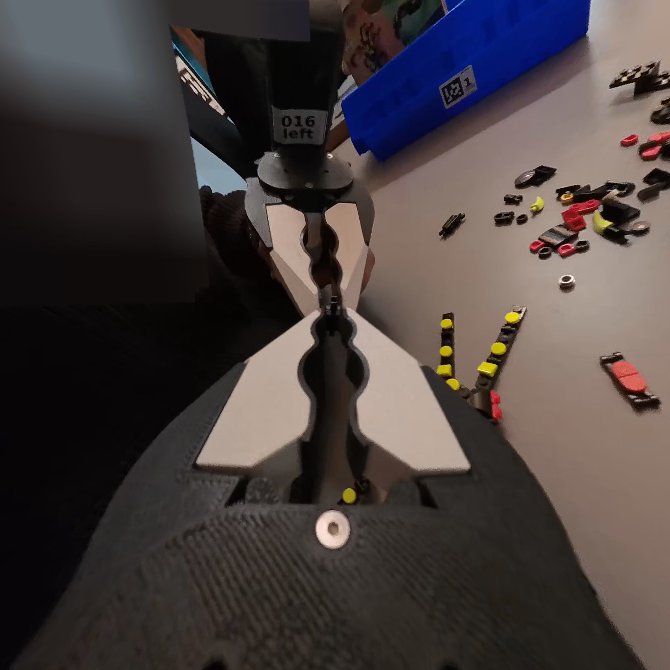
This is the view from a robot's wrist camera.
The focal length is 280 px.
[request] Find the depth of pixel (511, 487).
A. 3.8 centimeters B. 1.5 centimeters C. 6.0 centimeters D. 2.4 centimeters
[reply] C. 6.0 centimeters
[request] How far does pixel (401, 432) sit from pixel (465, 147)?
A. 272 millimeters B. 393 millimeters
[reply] B. 393 millimeters
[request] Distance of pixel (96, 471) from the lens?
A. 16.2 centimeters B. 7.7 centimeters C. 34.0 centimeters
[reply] A. 16.2 centimeters
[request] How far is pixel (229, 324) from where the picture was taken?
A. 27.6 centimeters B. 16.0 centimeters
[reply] A. 27.6 centimeters
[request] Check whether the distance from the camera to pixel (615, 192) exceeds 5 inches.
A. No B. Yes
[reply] B. Yes
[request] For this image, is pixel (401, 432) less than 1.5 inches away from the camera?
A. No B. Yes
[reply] A. No
